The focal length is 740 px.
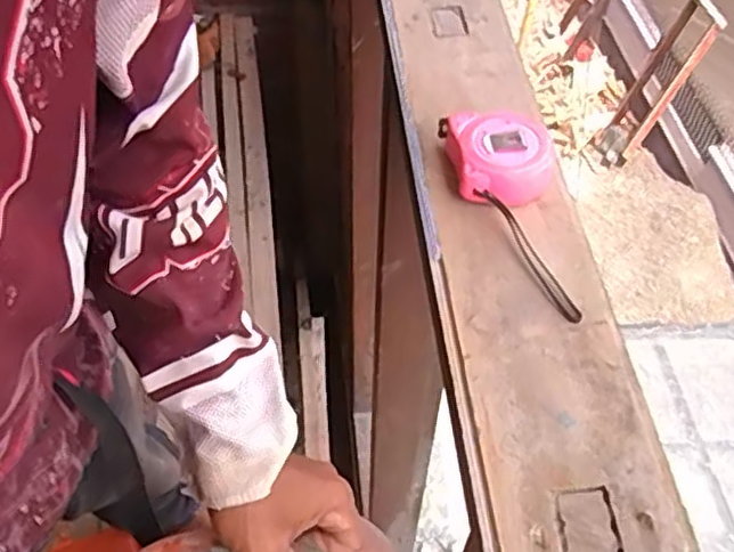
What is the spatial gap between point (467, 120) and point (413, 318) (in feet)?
2.310

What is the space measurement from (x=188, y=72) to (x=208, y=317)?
14.0 cm

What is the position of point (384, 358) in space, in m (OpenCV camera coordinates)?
(0.032, 0.151, 1.348)

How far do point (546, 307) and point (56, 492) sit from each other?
371 millimetres

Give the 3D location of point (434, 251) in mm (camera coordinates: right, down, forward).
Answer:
(55, -20, 597)

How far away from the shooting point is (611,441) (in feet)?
1.624

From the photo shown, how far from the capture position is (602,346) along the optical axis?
53.9 cm

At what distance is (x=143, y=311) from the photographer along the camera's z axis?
436 millimetres

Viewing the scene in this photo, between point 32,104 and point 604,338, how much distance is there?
1.380 ft

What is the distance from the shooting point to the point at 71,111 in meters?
0.289

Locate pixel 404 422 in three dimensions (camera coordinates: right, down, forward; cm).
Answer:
(7.6, 30.0, 151.0)

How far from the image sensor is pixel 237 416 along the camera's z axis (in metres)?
0.446

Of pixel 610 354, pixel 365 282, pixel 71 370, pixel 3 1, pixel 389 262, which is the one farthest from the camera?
pixel 365 282

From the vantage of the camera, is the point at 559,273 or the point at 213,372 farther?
the point at 559,273

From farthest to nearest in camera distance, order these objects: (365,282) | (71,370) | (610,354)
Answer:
1. (365,282)
2. (610,354)
3. (71,370)

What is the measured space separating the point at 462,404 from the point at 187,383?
0.194m

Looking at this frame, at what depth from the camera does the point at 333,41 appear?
255.1cm

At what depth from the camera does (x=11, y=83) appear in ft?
0.834

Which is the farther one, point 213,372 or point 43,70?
point 213,372

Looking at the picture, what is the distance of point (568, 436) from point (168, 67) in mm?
342

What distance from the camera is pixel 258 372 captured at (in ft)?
1.532

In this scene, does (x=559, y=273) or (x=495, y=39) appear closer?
(x=559, y=273)

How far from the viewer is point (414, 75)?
30.01 inches
